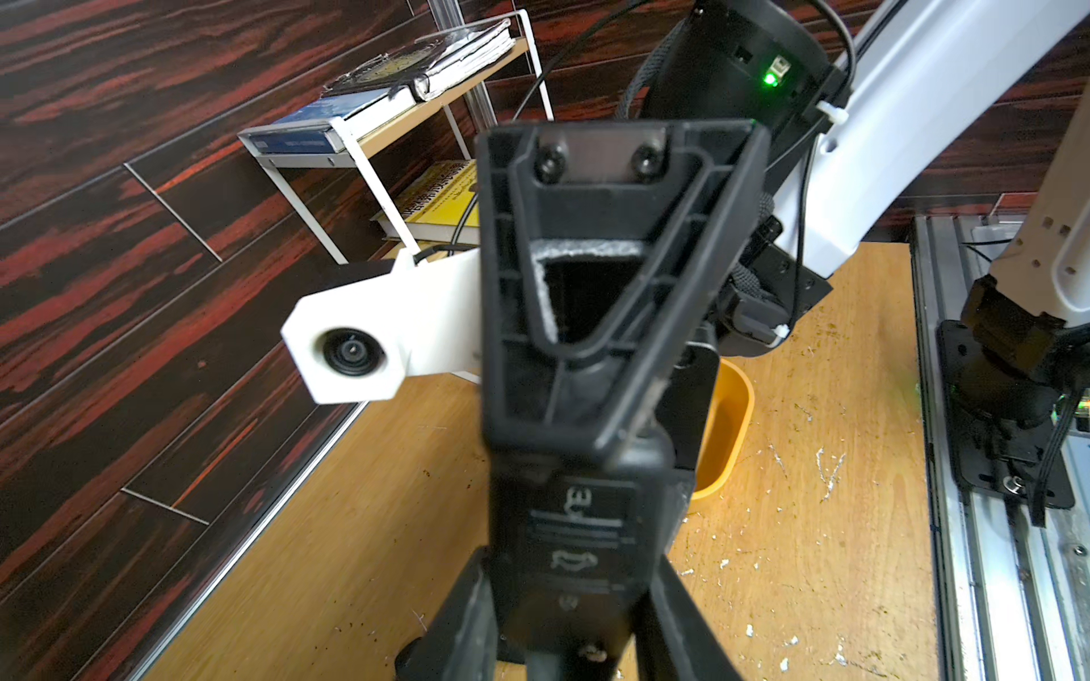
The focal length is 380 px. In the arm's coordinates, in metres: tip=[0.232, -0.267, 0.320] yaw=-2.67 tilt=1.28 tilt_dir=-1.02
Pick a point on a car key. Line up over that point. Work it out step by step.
Car key: at (585, 531)
Spot straight below the gripper: (558, 560)
Error right in the picture: about 0.012 m
Error up in the picture: about -0.006 m (as if seen from straight overhead; perspective puts the point's pixel above the landing spot)
Picture right, in the arm's axes = (cos(yaw), sin(yaw)) = (cos(-2.67), sin(-2.67)) = (-0.891, -0.454)
Picture up, in the arm's axes = (-sin(yaw), cos(yaw)) = (0.454, -0.891)
Move = error right * picture right + error up * picture up = 0.012 * (-0.891, -0.454) + (-0.006) * (0.454, -0.891) = (-0.013, 0.000) m
Target = tip + move = (0.232, -0.267) + (-0.013, 0.000) = (0.219, -0.267) m
Distance to move = sqrt((-0.013)^2 + 0.000^2) = 0.013 m
Already lined up (within 0.02 m)? 0.013 < 0.02, so yes
